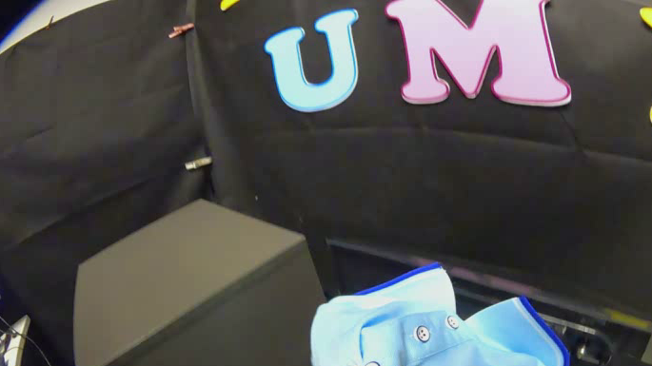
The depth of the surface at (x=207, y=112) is 1.252m.
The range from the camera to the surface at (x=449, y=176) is 0.644m.
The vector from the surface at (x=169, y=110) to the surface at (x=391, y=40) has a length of 0.974m.
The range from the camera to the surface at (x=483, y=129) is 0.552m.
